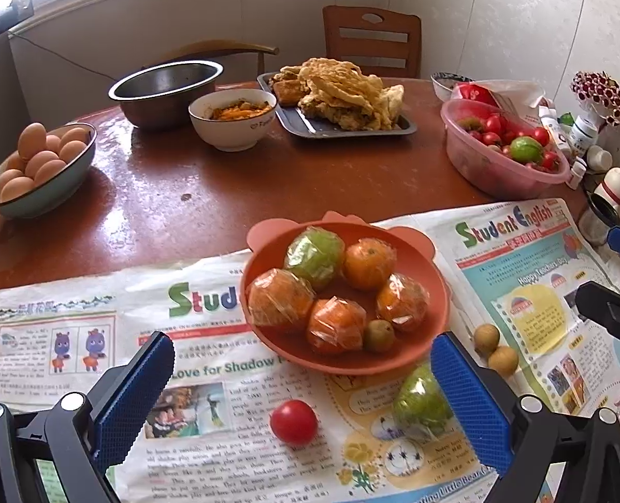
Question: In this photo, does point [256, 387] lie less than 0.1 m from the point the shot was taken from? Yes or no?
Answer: no

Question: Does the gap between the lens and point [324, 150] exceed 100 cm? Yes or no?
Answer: no

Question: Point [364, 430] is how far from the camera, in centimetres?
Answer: roughly 18.5 cm

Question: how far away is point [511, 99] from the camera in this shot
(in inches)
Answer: roughly 16.1 in

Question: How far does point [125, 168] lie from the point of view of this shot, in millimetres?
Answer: roughly 360 mm

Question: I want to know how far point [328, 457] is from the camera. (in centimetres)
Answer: roughly 17.1 cm

